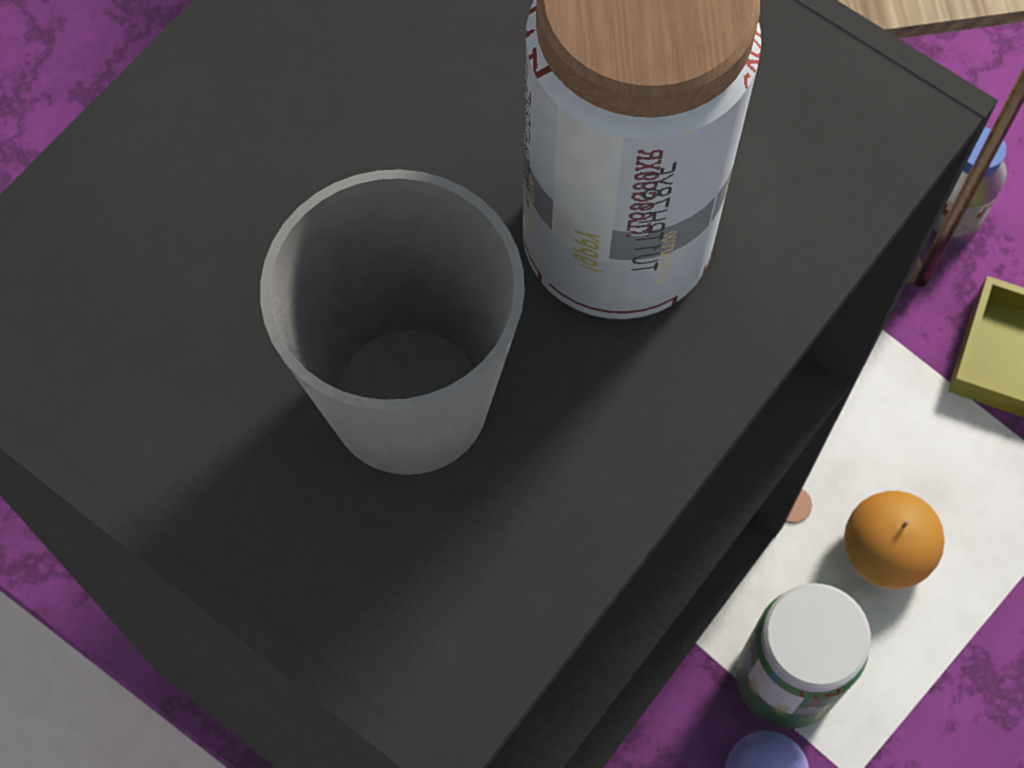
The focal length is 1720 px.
Compare the jar @ (x=803, y=655) with the cup @ (x=395, y=313): which one is closer to the camera?
Answer: The cup
What's the as-the-crow-flies distance from the jar @ (x=803, y=655) to the cup @ (x=395, y=313)?
Answer: 47.5 cm
Is the gap between the camera and point (x=879, y=631) smaller than 60 cm?
Answer: No
